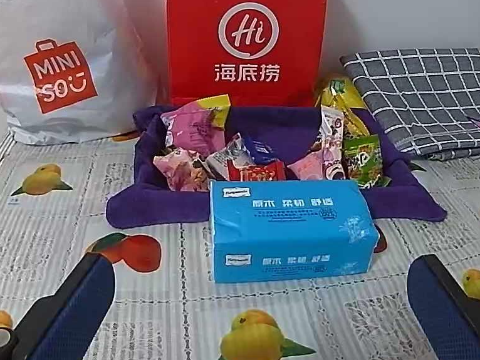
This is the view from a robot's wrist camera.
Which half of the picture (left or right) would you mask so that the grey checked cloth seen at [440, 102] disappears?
right

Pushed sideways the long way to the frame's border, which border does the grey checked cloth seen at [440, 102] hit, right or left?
left

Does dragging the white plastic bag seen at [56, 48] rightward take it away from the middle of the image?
no

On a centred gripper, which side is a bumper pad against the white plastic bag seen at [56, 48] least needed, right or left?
right

